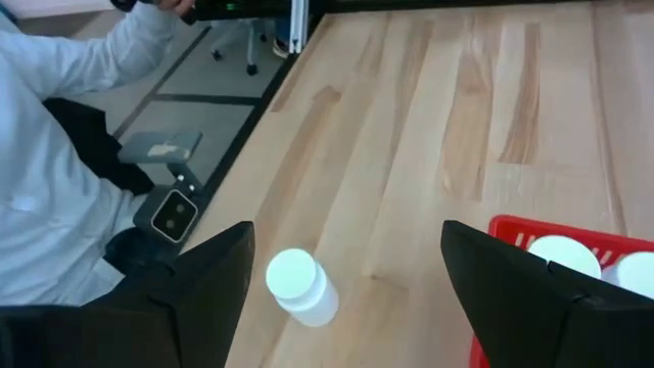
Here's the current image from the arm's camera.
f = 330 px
1. Is the horizontal gap from the red basket @ (518, 230) to the right edge bigger than half the image width?
no
2. To look directly at the white shirt @ (66, 210), should a person sharing the camera's viewpoint turn left or right?
left
3. With 12 o'clock as straight ahead, which is closer to the direction of the red basket @ (518, 230) for a viewer at the camera looking where it looks: 3 o'clock or 9 o'clock?
3 o'clock
